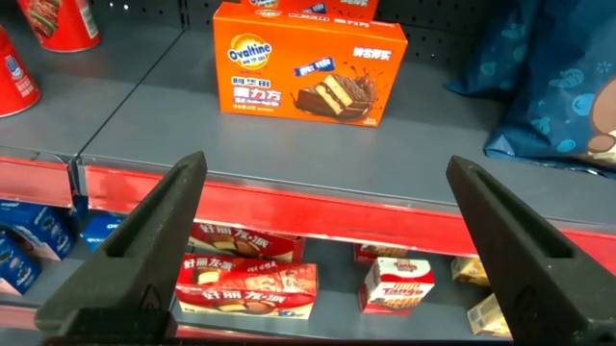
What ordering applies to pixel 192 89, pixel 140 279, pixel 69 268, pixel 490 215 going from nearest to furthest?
pixel 140 279 → pixel 490 215 → pixel 192 89 → pixel 69 268

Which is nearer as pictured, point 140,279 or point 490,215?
point 140,279

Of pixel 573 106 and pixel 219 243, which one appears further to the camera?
pixel 219 243

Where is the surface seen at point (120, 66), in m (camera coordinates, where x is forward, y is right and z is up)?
(0.386, -0.227, 0.129)

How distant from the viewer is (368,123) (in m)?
0.363

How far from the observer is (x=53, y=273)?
59.5cm

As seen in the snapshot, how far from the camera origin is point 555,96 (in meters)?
0.318

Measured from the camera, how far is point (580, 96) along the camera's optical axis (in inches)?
12.12

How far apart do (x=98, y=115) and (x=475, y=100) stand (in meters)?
0.469

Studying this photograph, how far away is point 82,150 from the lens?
284mm

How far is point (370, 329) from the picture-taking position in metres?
0.595

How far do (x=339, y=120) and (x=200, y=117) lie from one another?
0.151 m

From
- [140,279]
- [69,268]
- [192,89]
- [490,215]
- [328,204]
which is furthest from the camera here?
[69,268]

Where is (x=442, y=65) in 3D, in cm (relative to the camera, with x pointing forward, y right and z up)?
(52.2, 22.3, 17.6)

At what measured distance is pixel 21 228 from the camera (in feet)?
1.747

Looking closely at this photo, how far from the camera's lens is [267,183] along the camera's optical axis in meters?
0.284

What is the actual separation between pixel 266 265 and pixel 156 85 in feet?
1.055

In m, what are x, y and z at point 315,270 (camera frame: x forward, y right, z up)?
(0.525, 0.014, -0.163)

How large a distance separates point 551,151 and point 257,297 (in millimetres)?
444

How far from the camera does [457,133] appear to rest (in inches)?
15.03

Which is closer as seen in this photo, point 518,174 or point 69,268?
point 518,174

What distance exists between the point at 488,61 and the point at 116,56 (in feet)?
1.568

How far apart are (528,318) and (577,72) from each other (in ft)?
1.097
